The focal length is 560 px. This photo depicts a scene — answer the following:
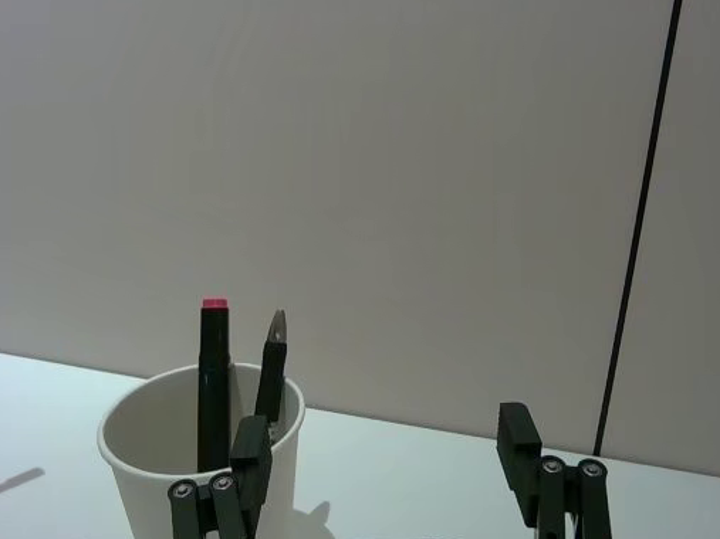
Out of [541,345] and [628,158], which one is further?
[541,345]

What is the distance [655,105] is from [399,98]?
0.474 feet

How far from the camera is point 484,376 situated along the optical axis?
402 millimetres

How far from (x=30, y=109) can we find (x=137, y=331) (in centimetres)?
19.8

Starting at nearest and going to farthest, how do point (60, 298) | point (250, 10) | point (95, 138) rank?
point (250, 10) < point (95, 138) < point (60, 298)

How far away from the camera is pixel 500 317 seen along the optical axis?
0.379 meters

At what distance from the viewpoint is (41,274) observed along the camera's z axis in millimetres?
501

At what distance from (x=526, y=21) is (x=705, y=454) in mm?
304

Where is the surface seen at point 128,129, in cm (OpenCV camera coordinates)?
(-17.2, -10.4, 41.6)

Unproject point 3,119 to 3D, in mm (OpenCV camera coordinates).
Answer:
(-286, -120, 448)

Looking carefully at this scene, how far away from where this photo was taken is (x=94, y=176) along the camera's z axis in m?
0.443

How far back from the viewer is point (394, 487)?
0.361 m

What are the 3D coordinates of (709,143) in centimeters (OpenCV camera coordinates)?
(19.1, -6.9, 29.9)

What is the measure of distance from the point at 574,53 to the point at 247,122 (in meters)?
0.211

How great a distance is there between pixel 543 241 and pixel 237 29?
0.238 meters

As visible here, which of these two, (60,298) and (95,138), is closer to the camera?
(95,138)

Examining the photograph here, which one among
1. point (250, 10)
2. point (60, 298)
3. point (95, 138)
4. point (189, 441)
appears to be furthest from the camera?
point (60, 298)

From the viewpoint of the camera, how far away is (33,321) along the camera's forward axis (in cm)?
52.6

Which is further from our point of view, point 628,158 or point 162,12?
point 162,12

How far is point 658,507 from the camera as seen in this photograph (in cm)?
33.8

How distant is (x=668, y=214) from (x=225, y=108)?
0.952 feet

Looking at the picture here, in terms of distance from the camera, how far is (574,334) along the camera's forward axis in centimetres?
36.7

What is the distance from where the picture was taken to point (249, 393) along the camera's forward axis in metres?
0.284
